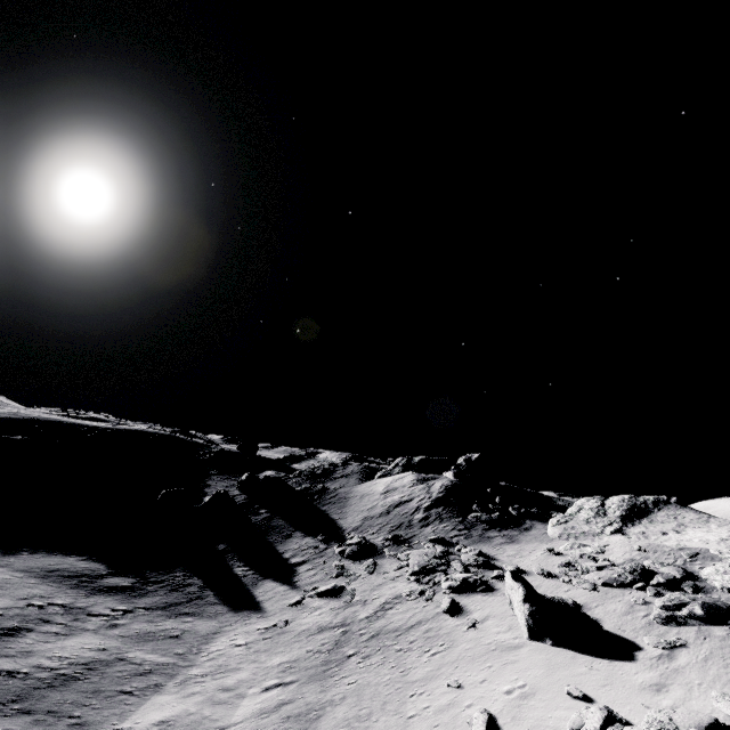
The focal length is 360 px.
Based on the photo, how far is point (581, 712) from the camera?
11.0 meters

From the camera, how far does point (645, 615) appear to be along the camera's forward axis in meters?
15.1

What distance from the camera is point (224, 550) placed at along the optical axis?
1166 inches

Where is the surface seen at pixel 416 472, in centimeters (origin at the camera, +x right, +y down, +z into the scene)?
(610, 1267, 4291)

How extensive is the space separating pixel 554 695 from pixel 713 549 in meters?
14.6

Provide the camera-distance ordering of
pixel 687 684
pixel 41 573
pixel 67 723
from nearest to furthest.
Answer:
pixel 687 684
pixel 67 723
pixel 41 573

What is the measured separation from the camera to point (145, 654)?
679 inches

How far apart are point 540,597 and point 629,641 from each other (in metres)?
3.15

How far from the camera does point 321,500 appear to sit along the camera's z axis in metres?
38.6

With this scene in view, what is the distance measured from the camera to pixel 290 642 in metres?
18.6

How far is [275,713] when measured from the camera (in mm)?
13625

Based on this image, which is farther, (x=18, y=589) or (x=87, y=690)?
(x=18, y=589)

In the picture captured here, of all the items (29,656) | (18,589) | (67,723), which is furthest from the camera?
(18,589)

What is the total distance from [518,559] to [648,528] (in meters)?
9.16

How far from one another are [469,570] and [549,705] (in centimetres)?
1102

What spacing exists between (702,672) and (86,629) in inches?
1015

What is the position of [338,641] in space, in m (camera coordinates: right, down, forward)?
(-1.33, 13.72, 18.11)

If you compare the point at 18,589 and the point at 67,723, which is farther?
the point at 18,589

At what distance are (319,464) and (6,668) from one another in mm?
37183

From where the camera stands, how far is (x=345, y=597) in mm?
22203

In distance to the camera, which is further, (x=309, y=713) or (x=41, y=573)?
(x=41, y=573)

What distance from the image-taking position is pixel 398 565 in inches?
985

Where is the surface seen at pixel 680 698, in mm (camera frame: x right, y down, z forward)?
(9349, 9890, 10820)
